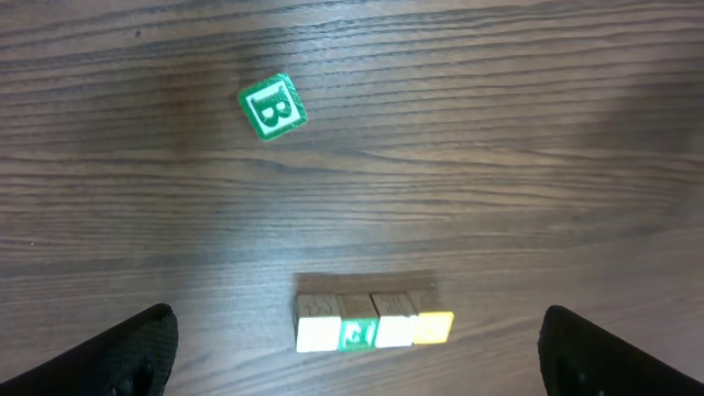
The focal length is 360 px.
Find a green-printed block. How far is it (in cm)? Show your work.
Location: (358, 333)
Endpoints: (340, 334), (376, 334)
Size in the image = 376 − 340 = 36 px
Physical size ≈ 2.8 cm
Distance from the camera = focal length × physical size ÷ size in the image = 360 × 2.8 ÷ 36 = 28.0 cm
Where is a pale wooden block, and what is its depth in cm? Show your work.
Location: (394, 307)
Endpoints: (393, 293), (397, 346)
Size in the image = √((397 − 393)² + (346 − 293)²) = 53 px
Physical size ≈ 4.0 cm
Distance from the camera = focal length × physical size ÷ size in the image = 360 × 4.0 ÷ 53 = 27.2 cm
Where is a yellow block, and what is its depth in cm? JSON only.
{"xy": [433, 325], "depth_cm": 28.0}
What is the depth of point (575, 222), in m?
0.314
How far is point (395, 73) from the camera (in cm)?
23.1
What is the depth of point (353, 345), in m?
0.269
